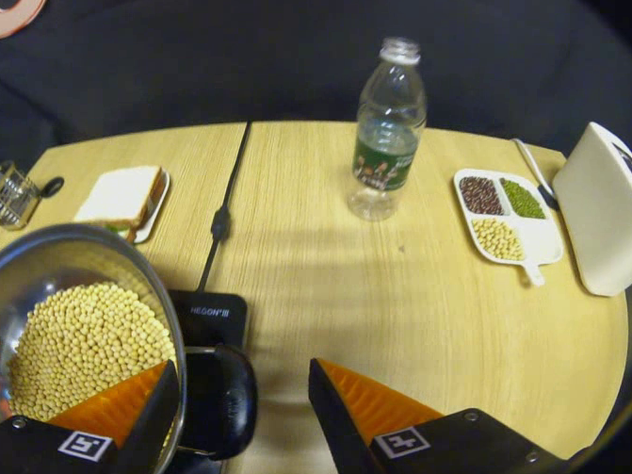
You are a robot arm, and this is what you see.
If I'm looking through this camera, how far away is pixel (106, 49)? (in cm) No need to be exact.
32
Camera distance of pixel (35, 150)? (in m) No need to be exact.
0.46
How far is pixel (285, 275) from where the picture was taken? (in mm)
282
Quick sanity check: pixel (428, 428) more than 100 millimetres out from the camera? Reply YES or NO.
NO
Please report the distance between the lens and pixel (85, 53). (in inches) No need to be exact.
12
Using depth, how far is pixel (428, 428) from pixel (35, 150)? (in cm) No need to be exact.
87
